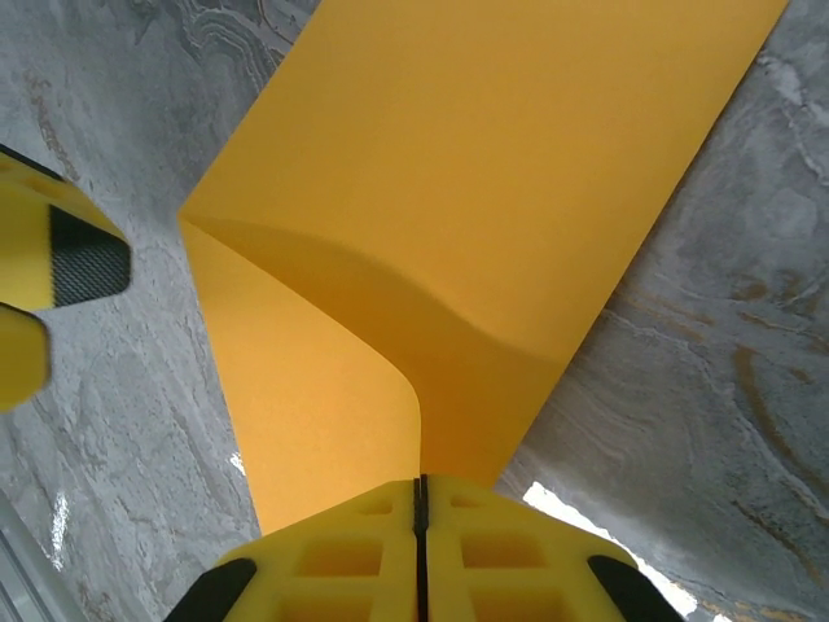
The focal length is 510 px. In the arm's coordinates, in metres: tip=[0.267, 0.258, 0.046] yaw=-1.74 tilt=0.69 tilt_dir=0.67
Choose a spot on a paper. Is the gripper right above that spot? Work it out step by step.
Paper: pixel (492, 195)
Spot straight below the gripper: (483, 464)
Offset right in the image ≈ 0.004 m
Offset up in the image ≈ 0.062 m
Image right, in the arm's axes = (cos(yaw), sin(yaw)) = (cos(-1.74), sin(-1.74)) = (-0.168, -0.986)
Image up, in the arm's axes = (-sin(yaw), cos(yaw)) = (0.986, -0.168)
Move = offset right × image right + offset up × image up = 0.004 × (-0.168, -0.986) + 0.062 × (0.986, -0.168) = (0.060, -0.014) m
Target = tip + move = (0.267, 0.258) + (0.060, -0.014) = (0.327, 0.244) m
Length of the move = √(0.060² + (-0.014)²) = 0.062 m
Lined up (within 0.02 m)? 0.062 ≥ 0.02, so no
